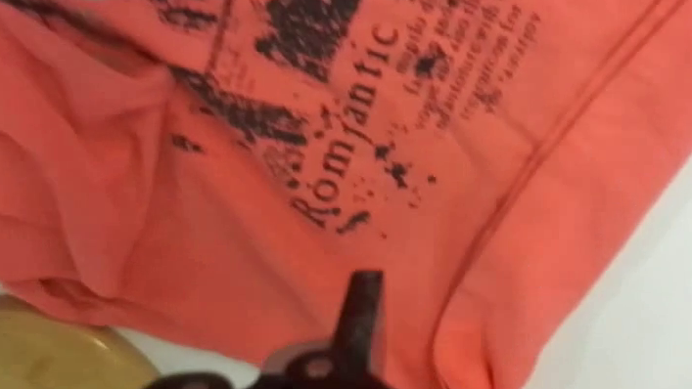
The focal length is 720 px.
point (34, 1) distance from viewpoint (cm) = 31.1
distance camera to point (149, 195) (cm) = 33.5
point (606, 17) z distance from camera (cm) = 28.4
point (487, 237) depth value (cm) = 32.2
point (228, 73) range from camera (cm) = 30.9
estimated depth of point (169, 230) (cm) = 34.4
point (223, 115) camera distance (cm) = 30.9
